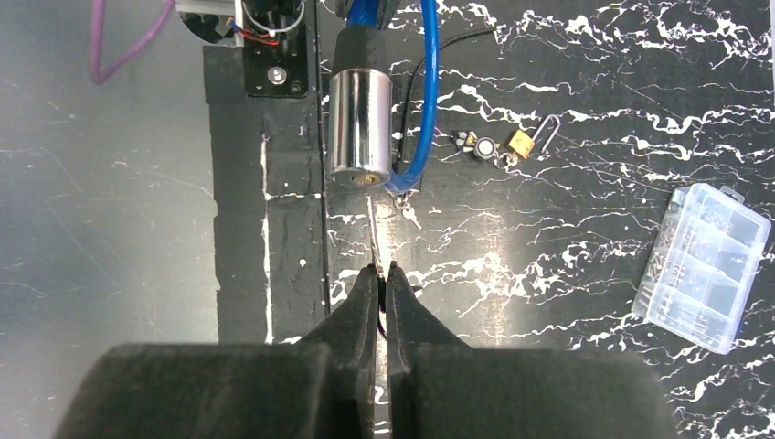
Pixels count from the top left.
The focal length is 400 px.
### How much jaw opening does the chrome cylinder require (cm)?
2.3

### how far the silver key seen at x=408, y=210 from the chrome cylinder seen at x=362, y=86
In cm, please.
33.8

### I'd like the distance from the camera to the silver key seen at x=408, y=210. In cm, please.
48.0

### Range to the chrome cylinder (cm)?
14.5

